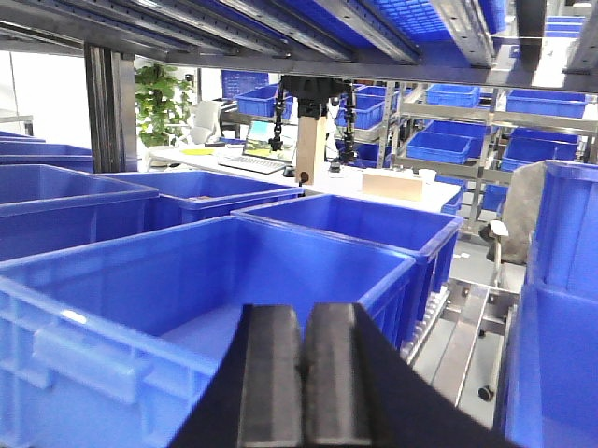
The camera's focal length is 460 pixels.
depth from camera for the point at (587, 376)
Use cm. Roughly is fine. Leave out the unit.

56

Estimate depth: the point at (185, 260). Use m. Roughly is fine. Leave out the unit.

0.64

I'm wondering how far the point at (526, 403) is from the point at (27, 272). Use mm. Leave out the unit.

424

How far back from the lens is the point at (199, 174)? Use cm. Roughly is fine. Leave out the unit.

126

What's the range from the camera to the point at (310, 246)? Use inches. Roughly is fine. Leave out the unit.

27

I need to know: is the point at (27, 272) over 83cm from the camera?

no

